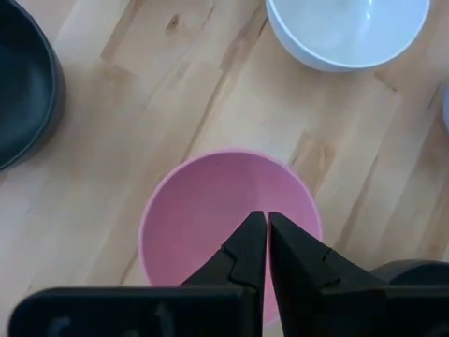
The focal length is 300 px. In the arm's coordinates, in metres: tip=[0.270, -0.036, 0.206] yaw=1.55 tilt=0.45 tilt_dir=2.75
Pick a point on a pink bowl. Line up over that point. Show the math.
Pink bowl: at (210, 215)
Where the gripper would land: (215, 205)
Offset right in the image ~ -0.006 m
Offset up in the image ~ -0.011 m
Image right, in the arm's axes = (cos(yaw), sin(yaw)) = (cos(1.55), sin(1.55)) = (0.021, 1.000)
Image up, in the arm's axes = (-sin(yaw), cos(yaw)) = (-1.000, 0.021)
Move = offset right * image right + offset up * image up = -0.006 * (0.021, 1.000) + (-0.011) * (-1.000, 0.021) = (0.011, -0.006) m
New position = tip + move = (0.270, -0.036) + (0.011, -0.006) = (0.281, -0.042) m
Distance to move = sqrt(0.011**2 + (-0.006)**2) = 0.013 m
Lined up before the move (within 0.02 m)? 0.013 < 0.02, so yes
